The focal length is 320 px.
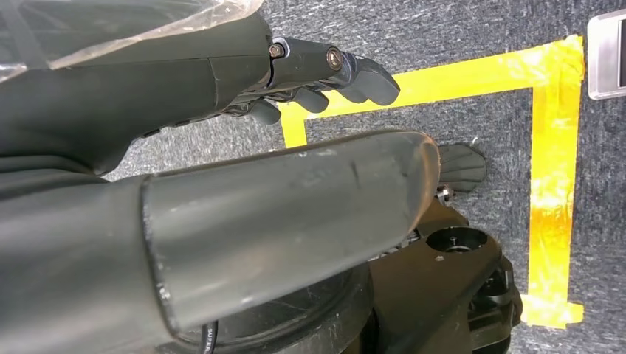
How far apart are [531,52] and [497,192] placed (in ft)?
0.788

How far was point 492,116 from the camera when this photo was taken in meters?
0.549

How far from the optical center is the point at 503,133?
1.799 ft

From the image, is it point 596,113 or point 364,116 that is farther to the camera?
point 364,116

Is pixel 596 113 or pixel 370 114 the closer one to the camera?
pixel 596 113

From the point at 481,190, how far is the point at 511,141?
10.1 cm

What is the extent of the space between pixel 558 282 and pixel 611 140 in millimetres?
265

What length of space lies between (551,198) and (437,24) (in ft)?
1.181

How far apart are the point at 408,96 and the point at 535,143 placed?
22.9cm

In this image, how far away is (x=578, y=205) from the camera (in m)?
0.530

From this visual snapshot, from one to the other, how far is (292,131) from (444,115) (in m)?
0.327

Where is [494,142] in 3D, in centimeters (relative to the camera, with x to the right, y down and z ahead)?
(31.6, -6.6, 55.9)

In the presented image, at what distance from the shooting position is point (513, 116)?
0.536m

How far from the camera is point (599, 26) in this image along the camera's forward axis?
0.459 m

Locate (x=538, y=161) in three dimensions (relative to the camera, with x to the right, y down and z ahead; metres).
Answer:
(0.381, -0.031, 0.538)

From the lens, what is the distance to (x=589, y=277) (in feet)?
1.812

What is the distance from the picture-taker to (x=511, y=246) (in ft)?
1.960

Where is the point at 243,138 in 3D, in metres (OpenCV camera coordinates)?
(-0.187, -0.108, 0.825)

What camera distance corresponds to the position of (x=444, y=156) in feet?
1.927

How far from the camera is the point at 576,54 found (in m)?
0.479
